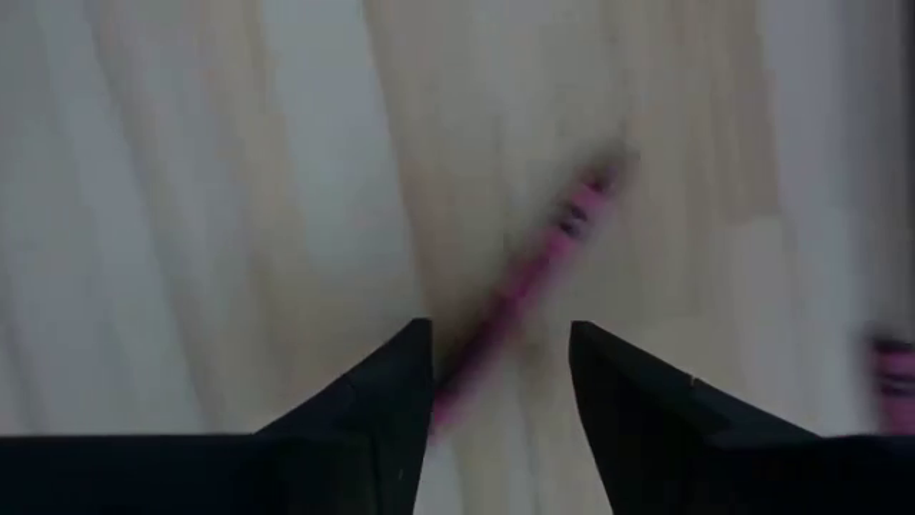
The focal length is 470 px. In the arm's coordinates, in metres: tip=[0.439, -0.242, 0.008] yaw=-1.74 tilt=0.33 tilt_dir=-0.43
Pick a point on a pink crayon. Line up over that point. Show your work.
Pink crayon: pixel (532, 283)
Where the gripper would land: (503, 335)
Error right in the image: about 0.007 m
Error up in the image: about 0.013 m
Image right, in the arm's axes = (cos(yaw), sin(yaw)) = (cos(-1.74), sin(-1.74)) = (-0.168, -0.986)
Image up, in the arm's axes = (-sin(yaw), cos(yaw)) = (0.986, -0.168)
Move = error right * image right + error up * image up = 0.007 * (-0.168, -0.986) + 0.013 * (0.986, -0.168) = (0.012, -0.009) m
Target = tip + move = (0.439, -0.242) + (0.012, -0.009) = (0.451, -0.251) m
Length of the move = sqrt(0.012^2 + (-0.009)^2) = 0.015 m
Lined up to begin with (within 0.02 m)? 0.015 < 0.02, so yes
